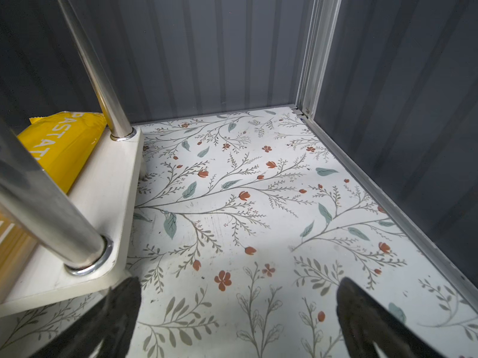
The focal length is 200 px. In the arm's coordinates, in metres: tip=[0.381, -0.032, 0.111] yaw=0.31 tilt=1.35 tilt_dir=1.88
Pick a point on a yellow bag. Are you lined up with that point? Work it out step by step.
Yellow bag: pixel (60, 138)
Where the gripper would land if lowered straight down: (236, 348)
Offset right in the image: about -0.178 m
Offset up in the image: about 0.139 m
Image right, in the arm's axes = (cos(yaw), sin(yaw)) = (cos(0.31), sin(0.31)) = (0.952, 0.305)
Image up, in the arm's axes = (-sin(yaw), cos(yaw)) = (-0.305, 0.952)
Move = offset right * image right + offset up * image up = -0.178 * (0.952, 0.305) + 0.139 * (-0.305, 0.952) = (-0.212, 0.078) m
Goal = tip + move = (0.381, -0.032) + (-0.212, 0.078) = (0.169, 0.046) m
Length of the move = sqrt((-0.212)^2 + 0.078^2) = 0.226 m
Lined up (within 0.02 m)? 0.226 >= 0.02, so no
